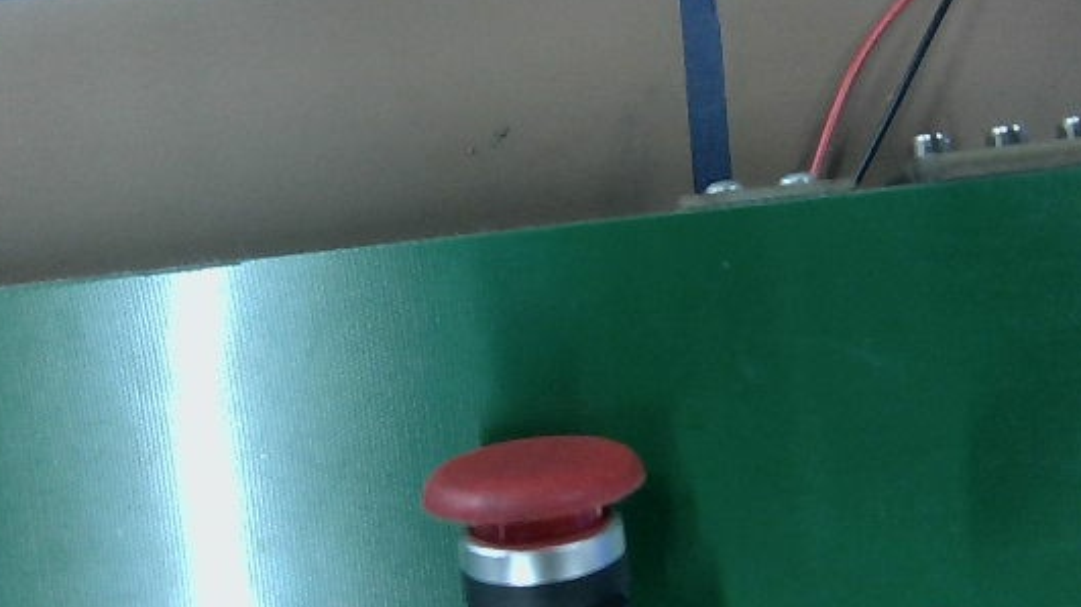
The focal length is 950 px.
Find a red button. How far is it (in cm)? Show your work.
Pixel: (540, 489)
Edges: (424, 502), (644, 480)
Span in the image = √((644 - 424)² + (502 - 480)²) = 221 px
True span ≈ 4.2 cm
Distance = focal length · true span / span in the image = 950 · 4.2 / 221 = 18.1 cm
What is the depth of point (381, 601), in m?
0.19
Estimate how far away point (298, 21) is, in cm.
26.2
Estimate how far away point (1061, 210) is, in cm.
17.9
